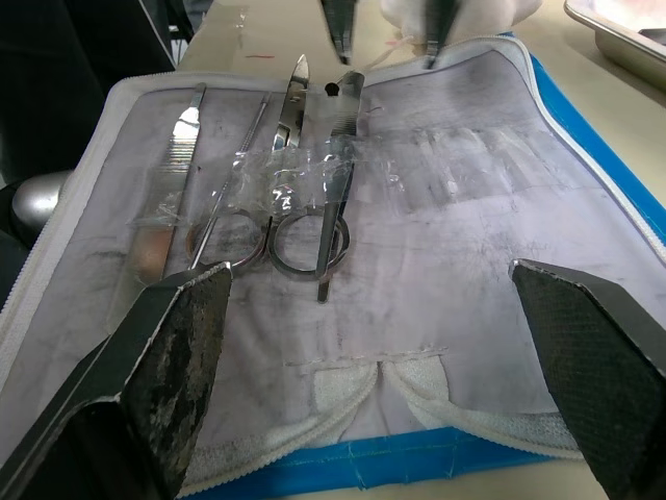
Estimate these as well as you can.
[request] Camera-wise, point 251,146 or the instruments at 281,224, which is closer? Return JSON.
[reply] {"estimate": "instruments at 281,224"}
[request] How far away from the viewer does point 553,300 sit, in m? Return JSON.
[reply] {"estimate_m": 0.083}
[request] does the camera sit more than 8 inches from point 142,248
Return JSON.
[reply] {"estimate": false}
